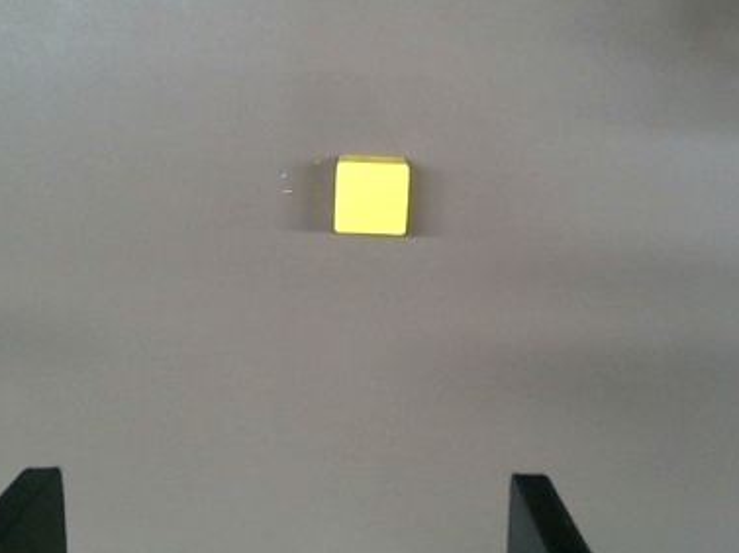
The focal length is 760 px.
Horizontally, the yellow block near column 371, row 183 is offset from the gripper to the right.
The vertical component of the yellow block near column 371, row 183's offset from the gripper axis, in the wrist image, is 4.1 cm up.
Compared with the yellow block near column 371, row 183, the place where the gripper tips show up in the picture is lower.
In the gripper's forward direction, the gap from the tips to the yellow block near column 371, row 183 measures 36.1 cm.
